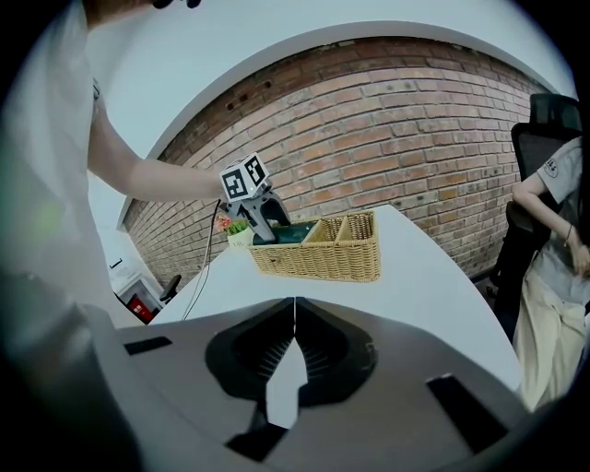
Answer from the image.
What distance is pixel (x=194, y=246) from the camera at? Answer in mm. -> 905 mm.
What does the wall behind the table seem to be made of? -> Reddish-brown bricks
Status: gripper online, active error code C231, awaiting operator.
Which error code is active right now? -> The active error code is C231.
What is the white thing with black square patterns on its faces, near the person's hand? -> A cube with printed markers
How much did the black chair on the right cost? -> I can't tell the chair's price from the photo.
